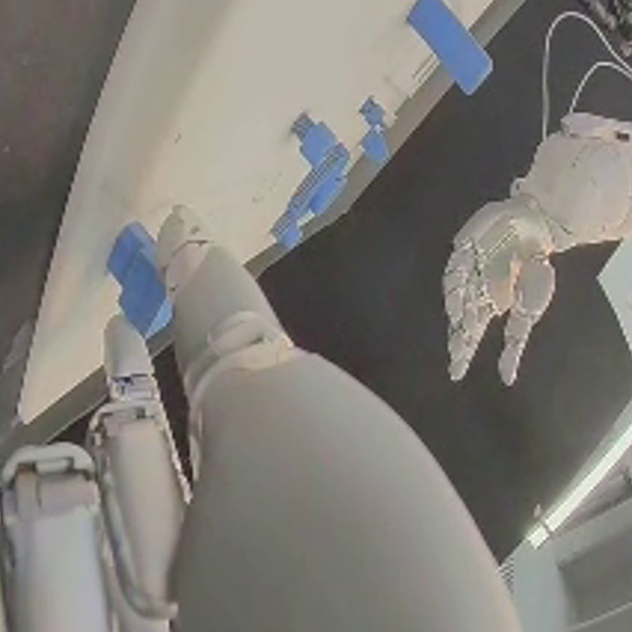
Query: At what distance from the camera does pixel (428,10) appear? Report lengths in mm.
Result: Approx. 146 mm
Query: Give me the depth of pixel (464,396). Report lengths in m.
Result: Approx. 1.161 m
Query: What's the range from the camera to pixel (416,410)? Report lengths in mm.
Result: Approx. 1165 mm
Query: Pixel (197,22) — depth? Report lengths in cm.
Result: Approx. 6.6 cm
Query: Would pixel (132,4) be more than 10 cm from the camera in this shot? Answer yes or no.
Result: No
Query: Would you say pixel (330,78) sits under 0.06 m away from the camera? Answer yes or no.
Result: No
